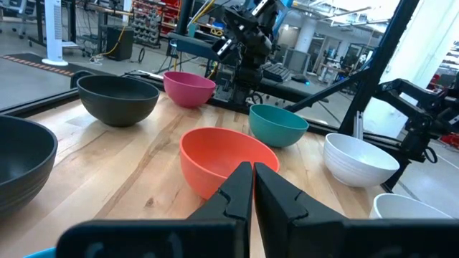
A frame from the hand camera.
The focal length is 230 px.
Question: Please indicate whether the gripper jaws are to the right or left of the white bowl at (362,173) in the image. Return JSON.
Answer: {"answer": "left"}

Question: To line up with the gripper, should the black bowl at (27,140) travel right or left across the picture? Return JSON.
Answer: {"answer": "right"}

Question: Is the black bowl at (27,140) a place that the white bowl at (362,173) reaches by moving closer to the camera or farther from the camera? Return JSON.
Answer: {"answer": "closer"}

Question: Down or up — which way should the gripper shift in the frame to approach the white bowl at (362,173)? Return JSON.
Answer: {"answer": "down"}

